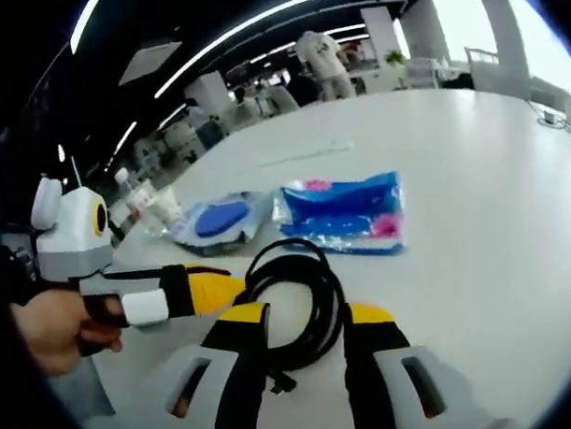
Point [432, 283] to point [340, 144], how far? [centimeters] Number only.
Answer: 31.0
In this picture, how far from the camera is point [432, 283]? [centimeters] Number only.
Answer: 11.3
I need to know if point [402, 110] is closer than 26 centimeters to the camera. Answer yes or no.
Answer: No.
